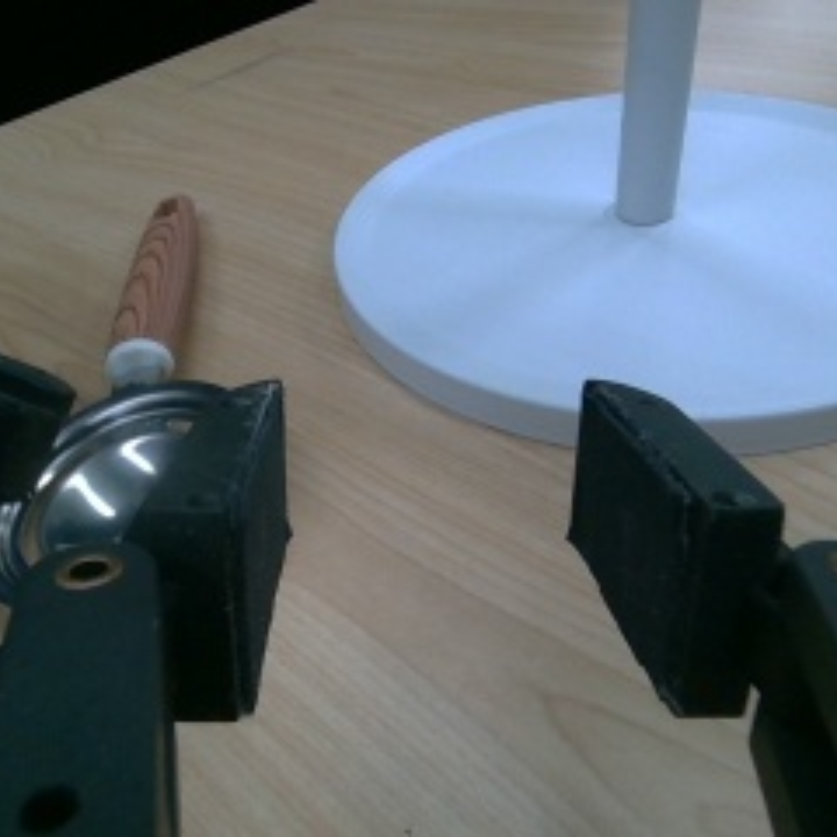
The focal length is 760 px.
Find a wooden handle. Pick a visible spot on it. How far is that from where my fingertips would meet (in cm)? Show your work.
Where the fingertips would meet: pixel (448, 462), depth ≈ 11.2 cm
Wooden handle: pixel (162, 273), depth ≈ 24.6 cm
Forward = object depth − fingertip depth = 24.6 − 11.2 = 13.4 cm
Right of the fingertips ≈ -8.2 cm
Down from the fingertips ≈ -5.3 cm
Straight-line distance = √(forward² + right² + down²) = √(13.4² + (-8.2)² + (-5.3)²) = 16.6 cm
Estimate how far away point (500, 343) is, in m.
0.209
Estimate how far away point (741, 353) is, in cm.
19.2
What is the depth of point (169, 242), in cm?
26.4
